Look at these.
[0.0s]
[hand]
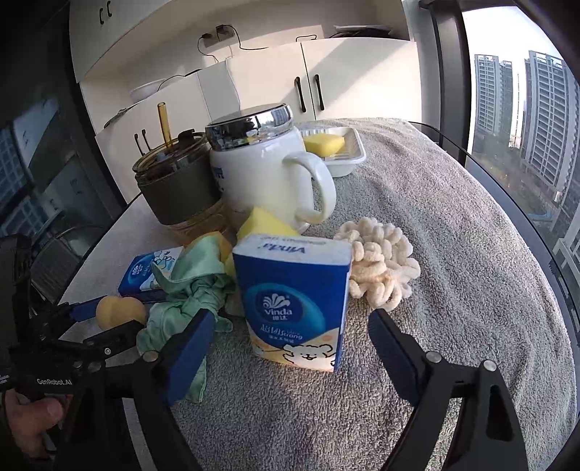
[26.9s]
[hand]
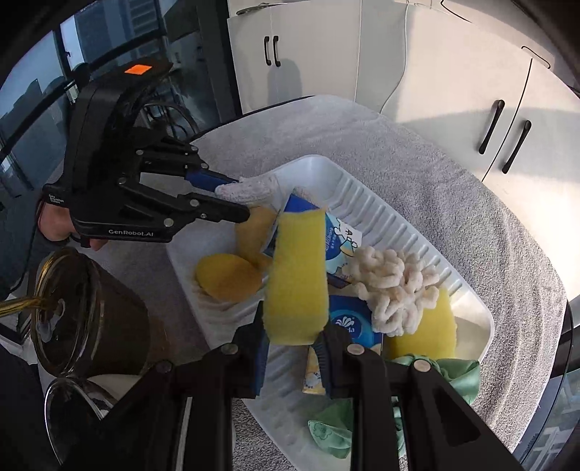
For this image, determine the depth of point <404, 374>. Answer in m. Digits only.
0.07
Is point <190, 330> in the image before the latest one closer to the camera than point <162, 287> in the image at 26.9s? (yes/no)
Yes.
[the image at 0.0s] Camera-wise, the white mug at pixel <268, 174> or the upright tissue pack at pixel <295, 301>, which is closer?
upright tissue pack
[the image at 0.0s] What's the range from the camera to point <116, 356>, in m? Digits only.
0.14
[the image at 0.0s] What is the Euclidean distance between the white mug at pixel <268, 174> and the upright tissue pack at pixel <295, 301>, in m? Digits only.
0.11
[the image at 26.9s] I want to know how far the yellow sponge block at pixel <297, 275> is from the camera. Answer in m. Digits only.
0.10
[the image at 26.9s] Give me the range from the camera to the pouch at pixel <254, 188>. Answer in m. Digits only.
0.19
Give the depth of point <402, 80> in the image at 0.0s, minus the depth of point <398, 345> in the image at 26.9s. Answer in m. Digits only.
0.36
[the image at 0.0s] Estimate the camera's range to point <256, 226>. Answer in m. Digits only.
0.15
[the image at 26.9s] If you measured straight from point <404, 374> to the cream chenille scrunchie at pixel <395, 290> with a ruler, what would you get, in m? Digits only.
0.06
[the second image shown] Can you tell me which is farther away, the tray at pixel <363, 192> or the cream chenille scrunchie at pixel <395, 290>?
tray
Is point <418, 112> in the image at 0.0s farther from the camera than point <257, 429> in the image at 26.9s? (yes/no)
Yes.
